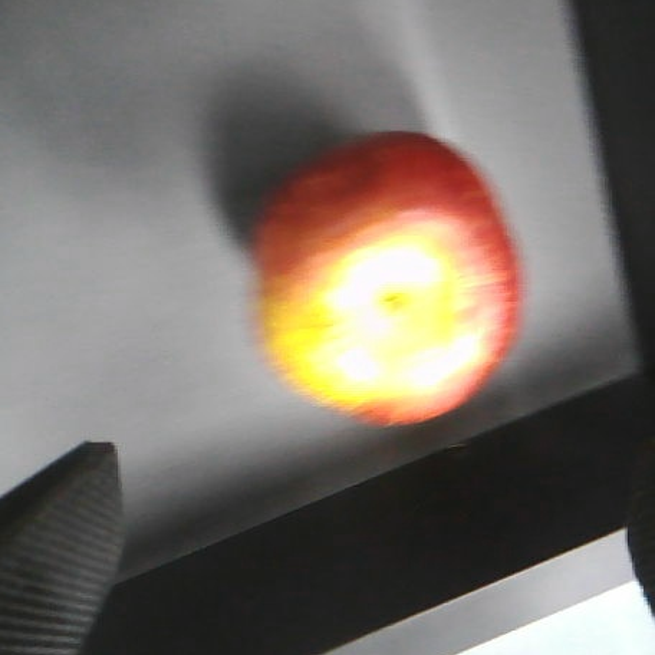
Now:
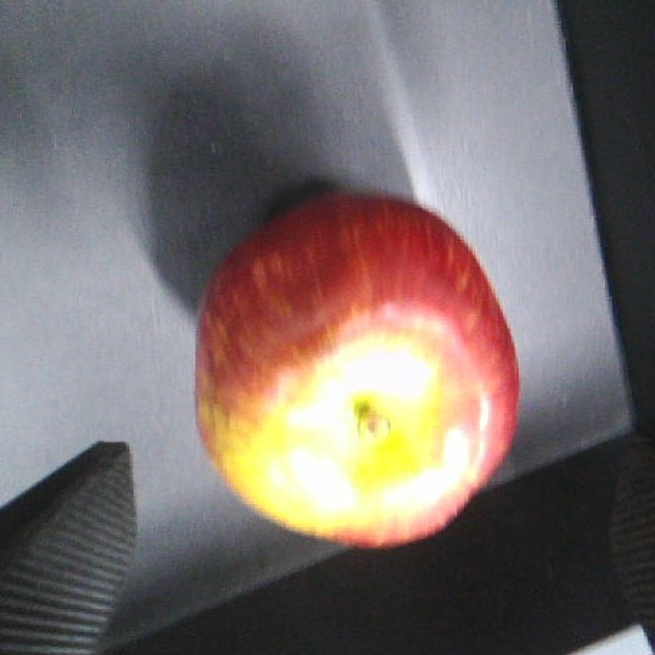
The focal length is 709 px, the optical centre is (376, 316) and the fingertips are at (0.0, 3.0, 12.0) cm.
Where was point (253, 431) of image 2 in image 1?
[298, 314]
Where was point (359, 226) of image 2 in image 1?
[383, 149]
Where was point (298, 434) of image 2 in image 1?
[334, 315]
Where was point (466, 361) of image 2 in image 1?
[471, 255]
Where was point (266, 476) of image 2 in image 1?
[308, 352]
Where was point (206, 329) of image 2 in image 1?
[259, 238]
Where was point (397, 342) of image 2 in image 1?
[414, 239]
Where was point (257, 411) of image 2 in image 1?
[301, 297]
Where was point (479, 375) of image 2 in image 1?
[483, 268]
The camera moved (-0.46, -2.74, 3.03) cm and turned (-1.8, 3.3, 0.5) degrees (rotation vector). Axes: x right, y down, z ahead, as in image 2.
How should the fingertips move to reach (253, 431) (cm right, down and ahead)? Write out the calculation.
In image 1: (298, 314)
Lens distortion: small
Corrected for the turn = (298, 314) rotated by (1.8, -3.3, -0.5) degrees = (256, 292)
Parallax in y = 292 - 431 = -139 px
Pixels from centre = 292 - 316 = -24 px
Depth = (focal length × move down - pixels from centre × move ahead) / parallax = (709 × (-2.74) - (-24) × 3.03) / (-139) = (-1942.66 - (-72.72)) / (-139) = -1869.94 / (-139) = 13.5 cm
Right of the camera = (x - centre x) × depth / focal length = (253 - 376) × 13.5 / 709 = -2.3 cm
Down from the camera = (y - centre y) × depth / focal length = (431 - 316) × 13.5 / 709 = 2.2 cm
Offset = (right, down, depth) - fingertips = (-2.3, 2.2, 13.5) - (0.0, 3.0, 12.0) = (-2.3, -0.8, 1.5) cm
Between the fingers? no
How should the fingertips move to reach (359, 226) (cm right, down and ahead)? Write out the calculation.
In image 1: (383, 149)
Lens distortion: small
Corrected for the turn = (383, 149) rotated by (1.8, -3.3, -0.5) degrees = (340, 125)
Parallax in y = 125 - 226 = -101 px
Pixels from centre = 125 - 316 = -191 px
Depth = (focal length × move down - pixels from centre × move ahead) / parallax = (709 × (-2.74) - (-191) × 3.03) / (-101) = (-1942.66 - (-578.73)) / (-101) = -1363.93 / (-101) = 13.5 cm
Right of the camera = (x - centre x) × depth / focal length = (359 - 376) × 13.5 / 709 = -0.3 cm
Down from the camera = (y - centre y) × depth / focal length = (226 - 316) × 13.5 / 709 = -1.7 cm
Offset = (right, down, depth) - fingertips = (-0.3, -1.7, 13.5) - (0.0, 3.0, 12.0) = (-0.3, -4.7, 1.5) cm
Between the fingers? no
